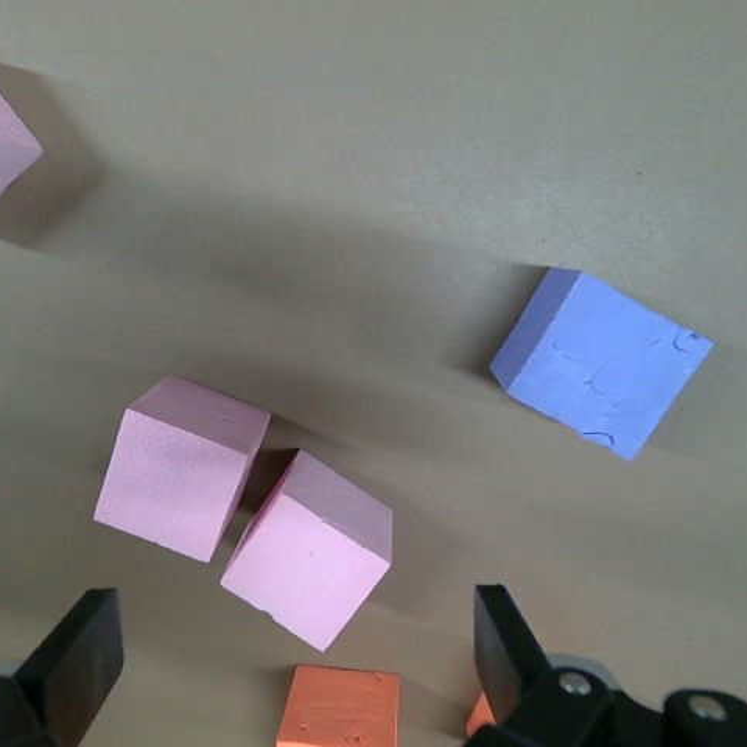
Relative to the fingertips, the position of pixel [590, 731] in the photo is lower.
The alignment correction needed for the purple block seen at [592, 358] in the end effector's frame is 5 inches to the right and 2 inches up.
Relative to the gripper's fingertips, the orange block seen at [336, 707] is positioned 0 inches to the right, 6 inches down and 6 inches forward.
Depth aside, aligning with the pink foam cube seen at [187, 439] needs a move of 2 inches to the left and 1 inch up.
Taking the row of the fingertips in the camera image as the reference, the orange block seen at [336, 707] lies below it.
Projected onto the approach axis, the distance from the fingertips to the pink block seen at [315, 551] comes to 4 inches.
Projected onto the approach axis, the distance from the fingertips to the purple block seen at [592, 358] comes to 4 inches.
